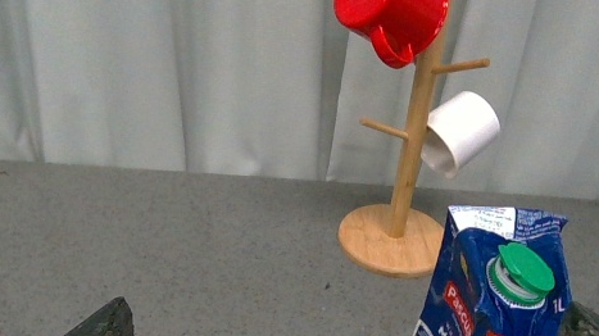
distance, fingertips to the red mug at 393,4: 14.0 in.
